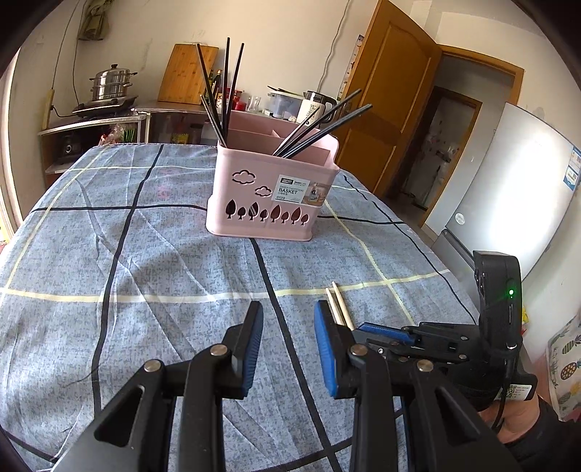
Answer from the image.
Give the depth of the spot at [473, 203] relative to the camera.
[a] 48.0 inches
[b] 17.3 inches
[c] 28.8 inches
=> c
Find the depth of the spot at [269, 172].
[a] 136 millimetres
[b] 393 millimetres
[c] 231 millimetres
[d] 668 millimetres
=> c
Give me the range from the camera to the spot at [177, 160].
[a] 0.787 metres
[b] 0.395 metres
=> b
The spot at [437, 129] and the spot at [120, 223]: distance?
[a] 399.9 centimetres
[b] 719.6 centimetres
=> a
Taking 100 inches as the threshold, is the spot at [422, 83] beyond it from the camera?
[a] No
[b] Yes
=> a
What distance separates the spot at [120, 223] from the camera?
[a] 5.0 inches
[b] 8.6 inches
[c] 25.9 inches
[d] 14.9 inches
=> b
